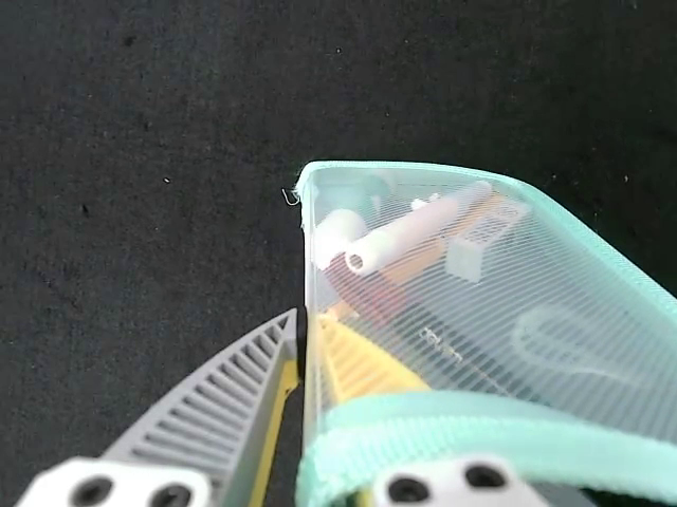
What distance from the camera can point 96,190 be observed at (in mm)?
237

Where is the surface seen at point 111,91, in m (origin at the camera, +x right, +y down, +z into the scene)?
(-0.102, -0.074, 0.229)

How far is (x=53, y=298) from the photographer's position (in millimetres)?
245

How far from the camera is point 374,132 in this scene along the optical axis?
0.766 feet

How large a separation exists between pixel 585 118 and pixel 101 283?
10.01 inches

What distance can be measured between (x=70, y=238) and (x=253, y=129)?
106 mm

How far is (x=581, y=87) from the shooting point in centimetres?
23.3

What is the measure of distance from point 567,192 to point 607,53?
6.8 centimetres

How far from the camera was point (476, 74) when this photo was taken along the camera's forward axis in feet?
0.752

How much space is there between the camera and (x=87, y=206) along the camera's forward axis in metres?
0.238

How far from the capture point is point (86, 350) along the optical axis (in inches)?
9.85

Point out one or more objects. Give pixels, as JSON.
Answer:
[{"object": "white tube", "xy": [412, 233]}, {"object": "clear striped pouch", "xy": [498, 307]}]

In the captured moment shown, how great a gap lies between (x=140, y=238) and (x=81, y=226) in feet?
0.094

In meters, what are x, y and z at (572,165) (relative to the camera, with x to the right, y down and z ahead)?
(0.122, -0.041, 0.239)

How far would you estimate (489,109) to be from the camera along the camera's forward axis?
9.15 inches
